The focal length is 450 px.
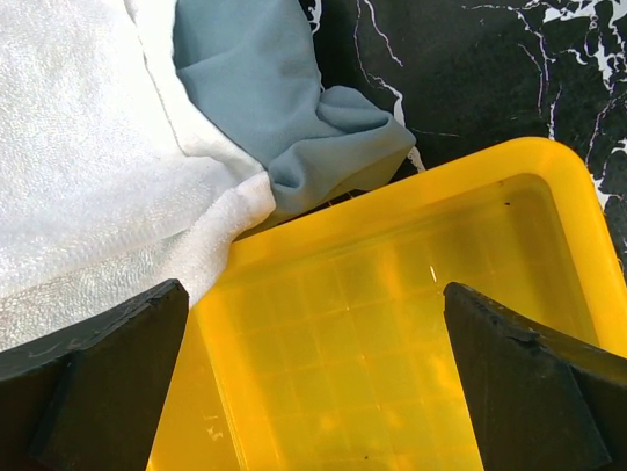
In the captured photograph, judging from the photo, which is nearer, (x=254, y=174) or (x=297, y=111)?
(x=297, y=111)

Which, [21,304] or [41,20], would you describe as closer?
[21,304]

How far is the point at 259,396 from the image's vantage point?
11.08 inches

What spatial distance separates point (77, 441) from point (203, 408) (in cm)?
20.8

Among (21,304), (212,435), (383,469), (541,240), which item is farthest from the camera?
(212,435)

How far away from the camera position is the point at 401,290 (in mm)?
232

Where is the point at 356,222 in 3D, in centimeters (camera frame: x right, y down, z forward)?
(1.7, -0.5, 17.7)

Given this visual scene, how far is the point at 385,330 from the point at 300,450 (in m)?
0.10

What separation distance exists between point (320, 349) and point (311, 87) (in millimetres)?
143

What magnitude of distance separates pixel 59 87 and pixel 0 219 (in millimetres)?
75

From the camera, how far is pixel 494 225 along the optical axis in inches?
8.18

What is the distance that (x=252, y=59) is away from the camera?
0.674ft

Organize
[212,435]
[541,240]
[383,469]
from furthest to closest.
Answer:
1. [212,435]
2. [383,469]
3. [541,240]

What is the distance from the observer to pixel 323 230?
0.604 feet

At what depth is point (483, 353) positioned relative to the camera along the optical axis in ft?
0.38

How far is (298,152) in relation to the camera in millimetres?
204

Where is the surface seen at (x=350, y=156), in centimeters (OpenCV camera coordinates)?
(1.6, -3.5, 19.8)

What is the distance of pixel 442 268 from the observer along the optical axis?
221 millimetres

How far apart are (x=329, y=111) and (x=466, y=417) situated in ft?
0.53

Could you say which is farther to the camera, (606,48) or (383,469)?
(383,469)

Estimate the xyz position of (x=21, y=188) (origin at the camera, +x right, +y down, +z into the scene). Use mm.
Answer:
(-128, -21, 199)

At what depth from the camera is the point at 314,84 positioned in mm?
204

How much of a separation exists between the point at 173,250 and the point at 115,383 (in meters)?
0.11
